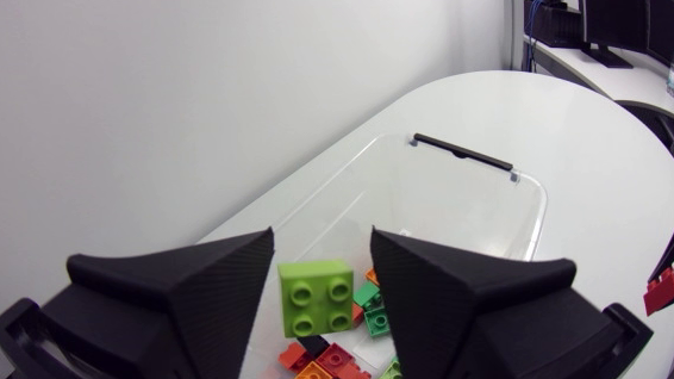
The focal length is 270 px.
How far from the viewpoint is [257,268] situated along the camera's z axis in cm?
8.6

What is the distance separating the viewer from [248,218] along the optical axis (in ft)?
1.584

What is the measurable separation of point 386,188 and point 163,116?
1.116 feet

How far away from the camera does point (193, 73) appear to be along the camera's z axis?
34.2 cm

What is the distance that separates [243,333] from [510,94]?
2.628 ft

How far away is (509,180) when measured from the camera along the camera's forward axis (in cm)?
20.9

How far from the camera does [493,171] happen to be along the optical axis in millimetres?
215

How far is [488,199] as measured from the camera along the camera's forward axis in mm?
239

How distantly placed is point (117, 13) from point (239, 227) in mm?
414

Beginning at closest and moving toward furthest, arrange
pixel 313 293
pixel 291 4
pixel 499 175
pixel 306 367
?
1. pixel 313 293
2. pixel 499 175
3. pixel 306 367
4. pixel 291 4

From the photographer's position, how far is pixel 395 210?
34.6cm

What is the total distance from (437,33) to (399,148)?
676mm

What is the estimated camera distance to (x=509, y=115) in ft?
1.783

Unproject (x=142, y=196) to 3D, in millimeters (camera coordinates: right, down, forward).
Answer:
(-321, 18, 364)

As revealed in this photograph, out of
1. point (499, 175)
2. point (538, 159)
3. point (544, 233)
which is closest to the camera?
point (499, 175)

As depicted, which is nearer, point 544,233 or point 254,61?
point 544,233

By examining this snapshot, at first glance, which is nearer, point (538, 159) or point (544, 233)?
point (544, 233)

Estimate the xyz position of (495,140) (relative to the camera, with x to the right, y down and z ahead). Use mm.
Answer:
(339, -97, 495)

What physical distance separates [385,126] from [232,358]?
1.935 ft

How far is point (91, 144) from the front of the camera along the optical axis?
0.270 m

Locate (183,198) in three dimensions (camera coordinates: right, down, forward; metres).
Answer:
(-0.269, 0.021, 0.423)

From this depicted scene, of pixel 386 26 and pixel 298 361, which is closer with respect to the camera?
pixel 298 361

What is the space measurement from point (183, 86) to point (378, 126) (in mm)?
426
